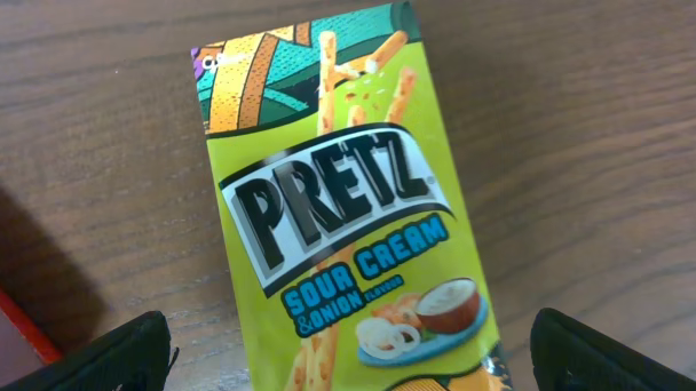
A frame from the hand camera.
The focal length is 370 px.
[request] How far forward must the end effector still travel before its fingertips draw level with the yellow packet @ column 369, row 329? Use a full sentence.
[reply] The along-axis distance from the fingertips to the yellow packet @ column 369, row 329 works out to 10 mm.
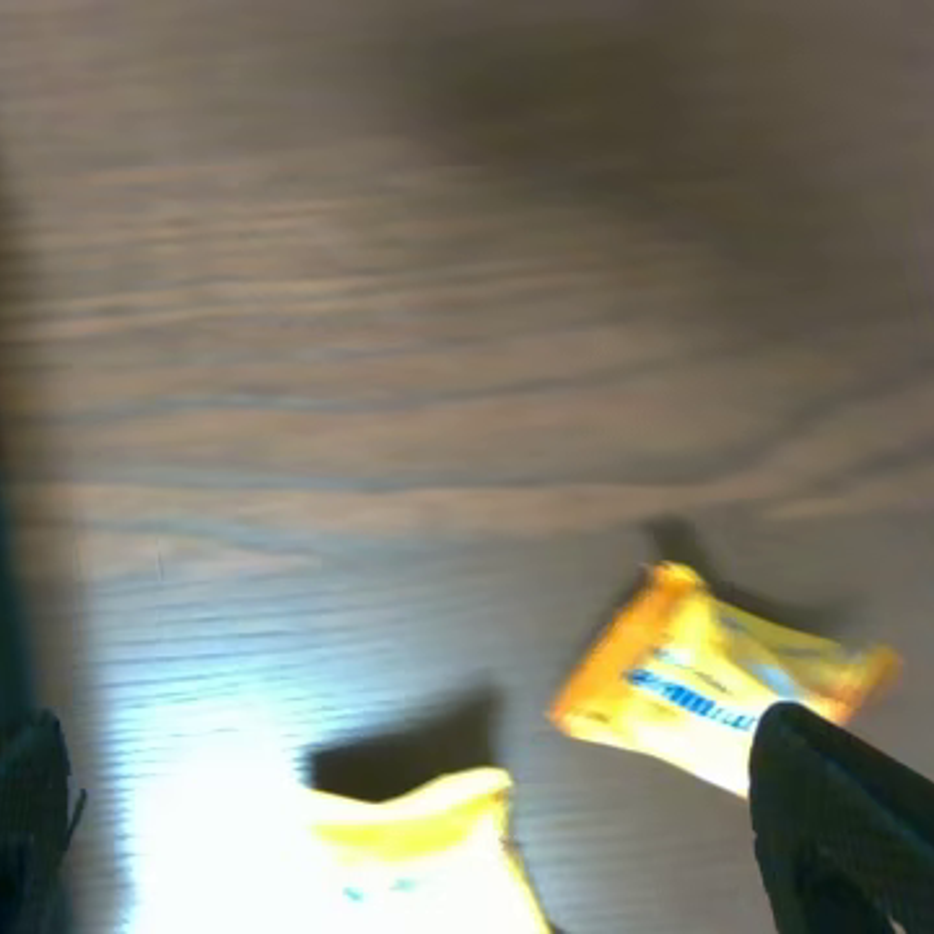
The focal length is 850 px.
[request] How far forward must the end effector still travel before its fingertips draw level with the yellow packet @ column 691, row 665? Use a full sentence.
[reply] The along-axis distance from the fingertips to the yellow packet @ column 691, row 665 works out to 123 mm.
